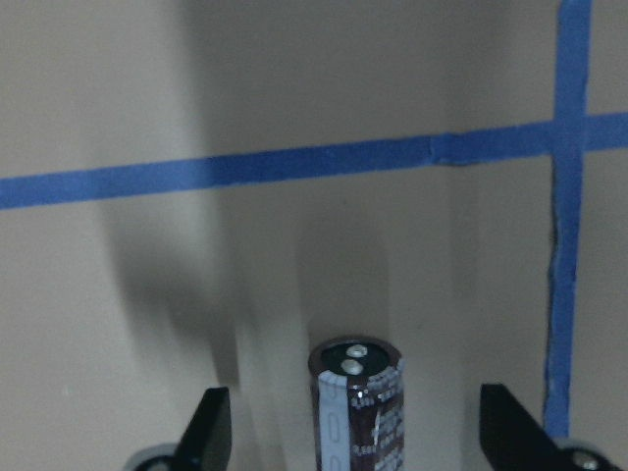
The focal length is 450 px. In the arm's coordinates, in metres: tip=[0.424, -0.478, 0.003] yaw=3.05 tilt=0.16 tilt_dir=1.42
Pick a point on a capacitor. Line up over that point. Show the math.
Capacitor: pixel (356, 370)
Where the gripper would land: (351, 400)
Gap right in the picture ≈ 0.001 m
Gap up in the picture ≈ 0.022 m
Picture right, in the arm's axes = (cos(yaw), sin(yaw)) = (cos(3.05), sin(3.05)) = (-0.996, 0.091)
Picture up, in the arm's axes = (-sin(yaw), cos(yaw)) = (-0.091, -0.996)
Move = gap right · picture right + gap up · picture up = 0.001 · (-0.996, 0.091) + 0.022 · (-0.091, -0.996) = (-0.003, -0.022) m
New position = tip + move = (0.424, -0.478) + (-0.003, -0.022) = (0.421, -0.500) m
Length of the move = √((-0.003)² + (-0.022)²) = 0.022 m
Lined up before the move (within 0.02 m)? 0.022 ≥ 0.02, so no
